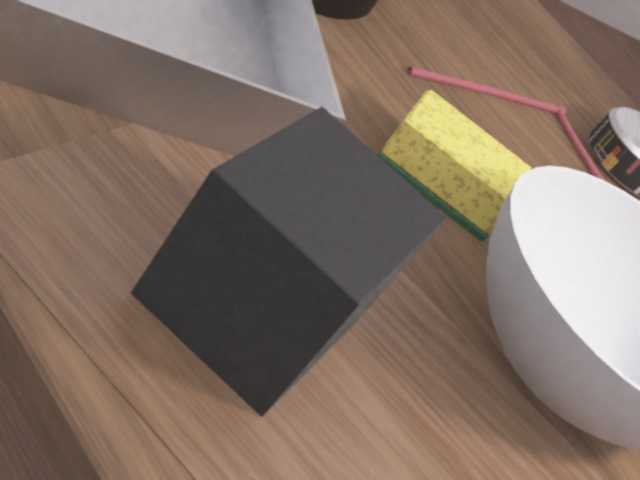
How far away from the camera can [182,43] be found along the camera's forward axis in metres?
0.656

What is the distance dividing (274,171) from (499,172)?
0.262 m

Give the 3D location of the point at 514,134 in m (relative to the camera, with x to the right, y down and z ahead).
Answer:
(0.153, -0.083, 0.833)

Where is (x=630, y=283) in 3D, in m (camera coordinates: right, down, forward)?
(0.201, 0.028, 0.686)

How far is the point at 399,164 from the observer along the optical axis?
27.06 inches

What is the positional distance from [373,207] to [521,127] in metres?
0.394

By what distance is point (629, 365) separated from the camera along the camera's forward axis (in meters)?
0.668

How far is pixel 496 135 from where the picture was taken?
0.815 m

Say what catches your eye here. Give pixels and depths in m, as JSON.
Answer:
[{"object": "box", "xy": [284, 255], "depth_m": 0.442}]

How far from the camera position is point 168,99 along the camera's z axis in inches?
22.49

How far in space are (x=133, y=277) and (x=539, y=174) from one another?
0.262 meters

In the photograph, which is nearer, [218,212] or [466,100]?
[218,212]

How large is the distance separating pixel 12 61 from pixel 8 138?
0.146ft

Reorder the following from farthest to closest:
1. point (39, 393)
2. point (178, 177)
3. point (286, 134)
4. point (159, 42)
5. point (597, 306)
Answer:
point (597, 306) → point (159, 42) → point (178, 177) → point (286, 134) → point (39, 393)

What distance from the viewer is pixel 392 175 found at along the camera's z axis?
0.516 metres

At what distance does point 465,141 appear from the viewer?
69.2 cm

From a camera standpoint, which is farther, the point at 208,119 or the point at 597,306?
the point at 597,306

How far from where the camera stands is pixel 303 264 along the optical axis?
439mm
